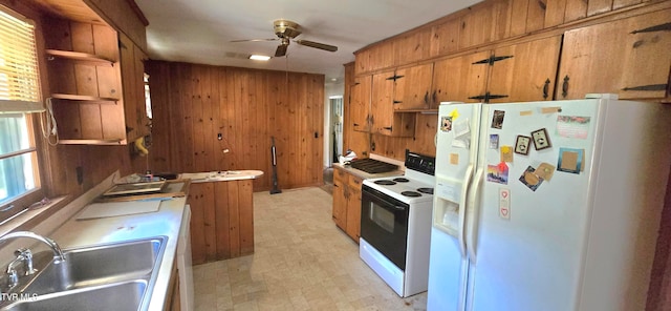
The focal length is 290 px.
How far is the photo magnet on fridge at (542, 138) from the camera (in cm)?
134.4
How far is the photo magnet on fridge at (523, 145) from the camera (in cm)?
142.0
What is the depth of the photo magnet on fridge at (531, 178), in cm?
138.5
